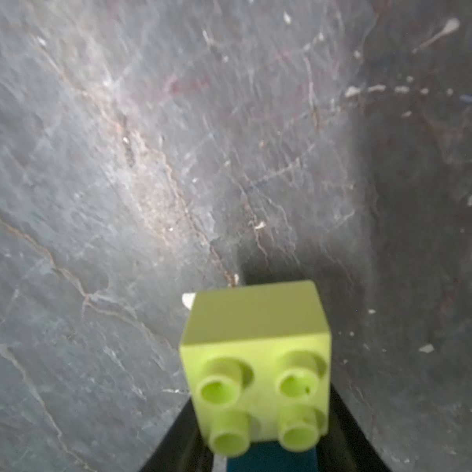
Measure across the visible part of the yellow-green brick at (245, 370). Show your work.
Physical size ~ 3.2 cm
Endpoints: (186, 376), (330, 363)
Size in the image = sqrt((330 - 186)**2 + (376 - 363)**2) = 145 px
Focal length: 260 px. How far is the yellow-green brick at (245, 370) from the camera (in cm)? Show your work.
Depth = focal length * physical size / size in the image = 260 * 3.2 / 145 = 5.7 cm
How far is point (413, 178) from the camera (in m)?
0.081
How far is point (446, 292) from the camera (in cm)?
9.9
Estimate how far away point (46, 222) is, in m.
0.083
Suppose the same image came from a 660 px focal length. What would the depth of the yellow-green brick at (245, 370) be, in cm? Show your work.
Depth = focal length * physical size / size in the image = 660 * 3.2 / 145 = 14.6 cm
